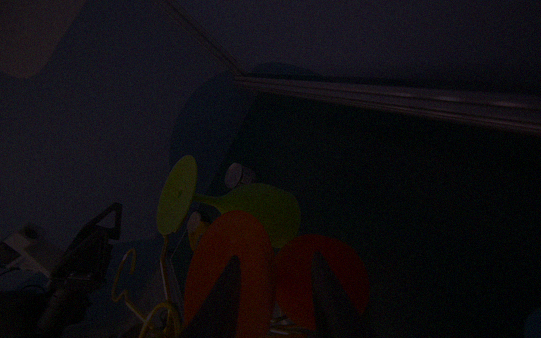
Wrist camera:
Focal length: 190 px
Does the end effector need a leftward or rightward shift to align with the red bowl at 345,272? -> Confirmed: right.
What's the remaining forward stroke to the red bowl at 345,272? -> Roughly 4.3 cm ahead of the tips.
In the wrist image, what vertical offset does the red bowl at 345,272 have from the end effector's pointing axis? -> Jog 7.4 cm down.
